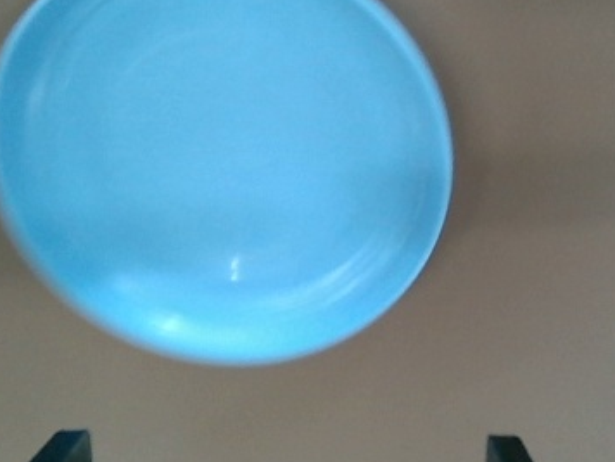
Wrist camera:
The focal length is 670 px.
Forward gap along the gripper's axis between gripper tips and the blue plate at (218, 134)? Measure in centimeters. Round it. Around 15 centimeters to go.
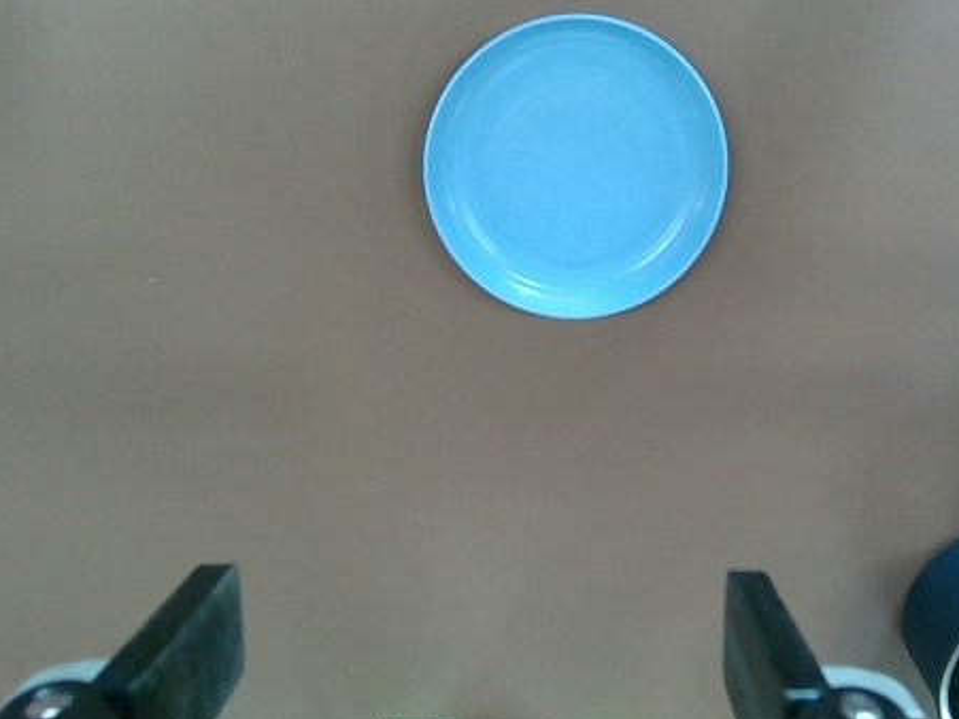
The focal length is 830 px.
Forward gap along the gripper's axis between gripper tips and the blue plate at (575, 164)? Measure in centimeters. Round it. Around 40 centimeters to go.
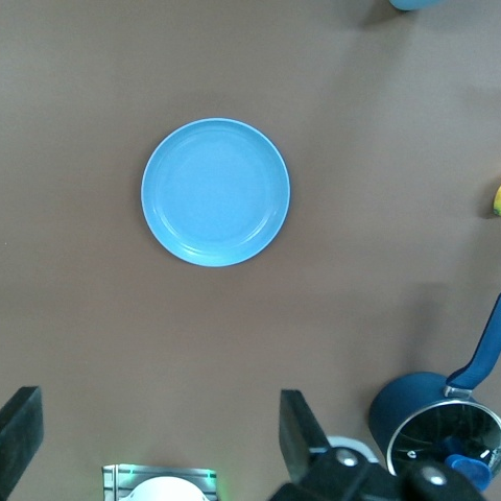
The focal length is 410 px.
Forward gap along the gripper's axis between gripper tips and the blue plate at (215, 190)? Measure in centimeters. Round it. Around 41 centimeters to go.
